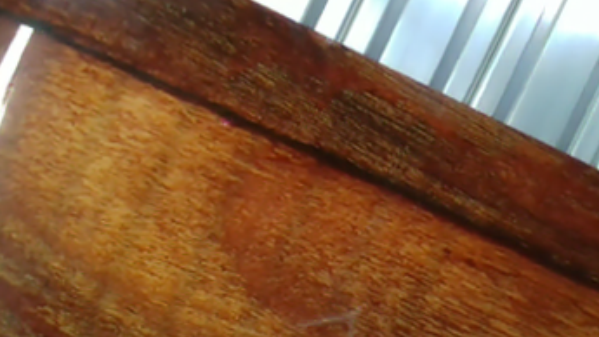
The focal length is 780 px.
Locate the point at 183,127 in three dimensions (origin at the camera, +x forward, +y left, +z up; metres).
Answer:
(0.448, 0.064, 0.022)

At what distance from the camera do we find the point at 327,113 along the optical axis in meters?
0.440

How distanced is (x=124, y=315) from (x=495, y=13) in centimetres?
26.7

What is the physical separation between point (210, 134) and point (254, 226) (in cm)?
5.6

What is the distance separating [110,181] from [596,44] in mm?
281

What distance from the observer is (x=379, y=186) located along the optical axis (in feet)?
1.431

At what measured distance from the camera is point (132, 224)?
17.72 inches

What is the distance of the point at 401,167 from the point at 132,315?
0.171 metres

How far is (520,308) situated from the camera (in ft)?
1.398

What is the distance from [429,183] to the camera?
0.433 metres

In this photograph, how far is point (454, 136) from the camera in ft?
1.418

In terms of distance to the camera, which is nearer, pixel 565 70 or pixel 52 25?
pixel 565 70

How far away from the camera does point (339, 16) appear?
17.43 inches

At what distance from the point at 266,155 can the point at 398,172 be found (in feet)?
0.243

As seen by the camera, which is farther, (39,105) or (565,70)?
(39,105)

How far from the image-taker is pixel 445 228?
0.432 meters

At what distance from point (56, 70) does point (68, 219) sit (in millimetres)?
82

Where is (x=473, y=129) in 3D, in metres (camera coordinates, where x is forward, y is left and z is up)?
(0.431, -0.097, 0.022)

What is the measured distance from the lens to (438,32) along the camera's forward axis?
0.437 meters

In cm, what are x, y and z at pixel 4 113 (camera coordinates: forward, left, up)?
(45.8, 16.0, 2.9)
